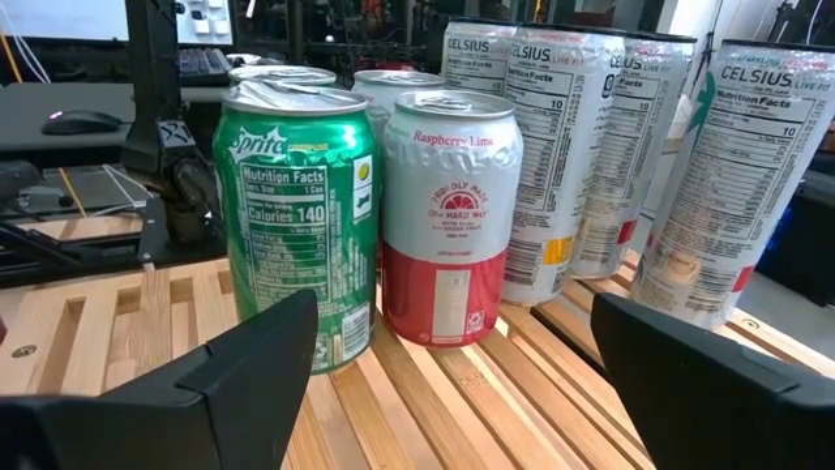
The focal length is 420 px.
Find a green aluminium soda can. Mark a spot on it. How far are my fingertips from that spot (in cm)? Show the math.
Where the fingertips would meet: at (466, 307), depth: about 10.9 cm
Green aluminium soda can: at (296, 157), depth: about 14.7 cm
Forward = object depth - fingertip depth = 14.7 - 10.9 = 3.8 cm
Right of the fingertips: about -5.5 cm
Down from the fingertips: about -4.6 cm
Total distance = sqrt(forward^2 + right^2 + down^2) = sqrt(3.8^2 + (-5.5)^2 + (-4.6)^2) = 8.1 cm
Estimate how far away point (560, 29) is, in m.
0.193
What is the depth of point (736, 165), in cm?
20.5
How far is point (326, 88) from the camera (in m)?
0.168
